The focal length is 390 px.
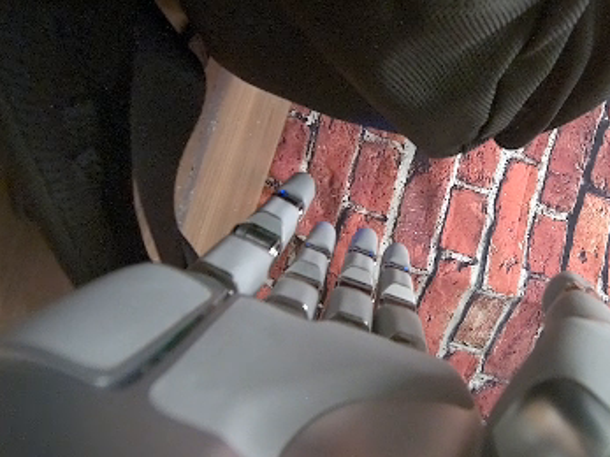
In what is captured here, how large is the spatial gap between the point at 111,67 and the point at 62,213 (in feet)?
0.16

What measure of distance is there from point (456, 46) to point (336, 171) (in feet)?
1.42

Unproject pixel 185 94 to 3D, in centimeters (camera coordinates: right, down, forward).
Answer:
(-4.4, -5.0, 17.2)

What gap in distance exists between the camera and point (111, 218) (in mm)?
179

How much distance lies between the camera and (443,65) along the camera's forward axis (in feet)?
0.35

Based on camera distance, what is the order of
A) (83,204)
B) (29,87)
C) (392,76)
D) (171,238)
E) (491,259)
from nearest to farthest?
1. (392,76)
2. (29,87)
3. (83,204)
4. (171,238)
5. (491,259)

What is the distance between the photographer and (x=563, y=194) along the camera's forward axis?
51.0 cm

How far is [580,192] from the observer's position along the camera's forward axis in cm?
50.8

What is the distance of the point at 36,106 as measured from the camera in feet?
0.44

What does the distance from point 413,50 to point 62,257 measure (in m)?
0.14

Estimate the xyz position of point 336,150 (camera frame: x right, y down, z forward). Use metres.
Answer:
(0.047, -0.097, 0.530)

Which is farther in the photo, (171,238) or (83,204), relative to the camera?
(171,238)

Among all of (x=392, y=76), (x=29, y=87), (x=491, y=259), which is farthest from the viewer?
(x=491, y=259)

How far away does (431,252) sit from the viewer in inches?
20.41

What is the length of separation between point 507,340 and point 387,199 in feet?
0.91

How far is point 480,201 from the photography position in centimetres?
51.3

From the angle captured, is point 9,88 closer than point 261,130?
Yes

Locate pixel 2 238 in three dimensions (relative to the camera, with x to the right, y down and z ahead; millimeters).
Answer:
(-100, 3, 165)

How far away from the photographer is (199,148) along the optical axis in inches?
11.97

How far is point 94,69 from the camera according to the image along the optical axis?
0.15m

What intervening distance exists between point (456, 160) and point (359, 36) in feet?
1.52

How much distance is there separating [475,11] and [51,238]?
0.491ft

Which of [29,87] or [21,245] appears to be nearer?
[29,87]
